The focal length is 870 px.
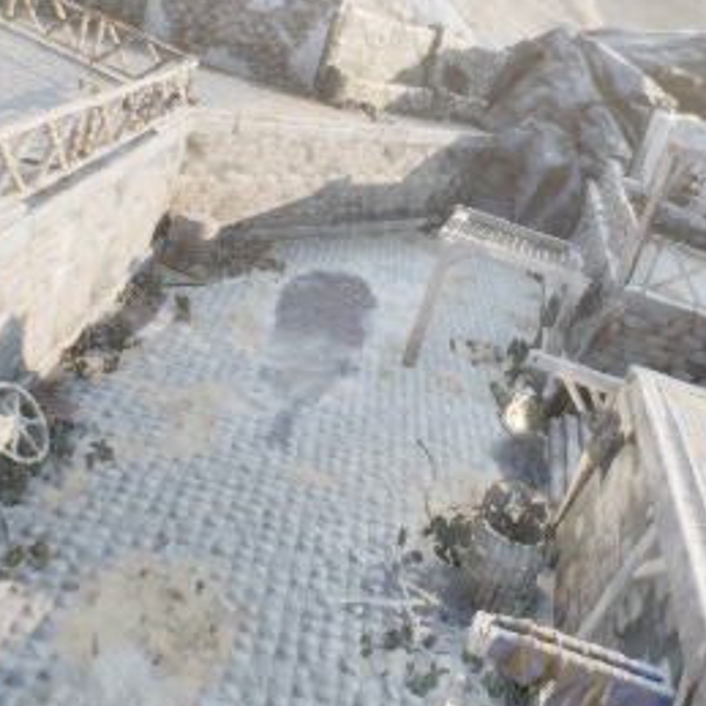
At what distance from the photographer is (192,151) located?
2009cm

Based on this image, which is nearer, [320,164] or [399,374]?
[399,374]

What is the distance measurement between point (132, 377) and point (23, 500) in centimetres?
376

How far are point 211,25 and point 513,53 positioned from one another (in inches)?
511

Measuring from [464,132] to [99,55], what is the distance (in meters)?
12.6

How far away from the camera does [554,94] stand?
101 ft

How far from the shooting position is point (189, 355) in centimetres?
1649

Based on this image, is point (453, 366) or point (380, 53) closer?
point (453, 366)

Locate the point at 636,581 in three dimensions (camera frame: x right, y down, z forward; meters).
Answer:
(3.13, 2.45, 9.63)

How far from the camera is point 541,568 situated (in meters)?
12.7

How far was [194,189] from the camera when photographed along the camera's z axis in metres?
20.8

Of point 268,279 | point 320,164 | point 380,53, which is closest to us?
point 268,279

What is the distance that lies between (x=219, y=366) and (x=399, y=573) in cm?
576

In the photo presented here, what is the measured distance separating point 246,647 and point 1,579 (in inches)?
110

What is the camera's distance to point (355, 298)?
71.0 feet

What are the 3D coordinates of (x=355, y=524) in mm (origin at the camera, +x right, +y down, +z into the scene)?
(112, 2405, 13165)

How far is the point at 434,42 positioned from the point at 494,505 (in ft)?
76.0

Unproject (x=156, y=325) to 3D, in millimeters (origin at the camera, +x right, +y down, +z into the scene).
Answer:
(-3650, -629, 17220)

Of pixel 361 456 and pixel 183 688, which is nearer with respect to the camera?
pixel 183 688

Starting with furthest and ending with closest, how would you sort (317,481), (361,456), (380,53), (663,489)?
(380,53), (361,456), (317,481), (663,489)

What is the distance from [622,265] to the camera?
16.7m

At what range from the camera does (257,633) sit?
1075cm

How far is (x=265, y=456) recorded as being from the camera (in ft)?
46.4
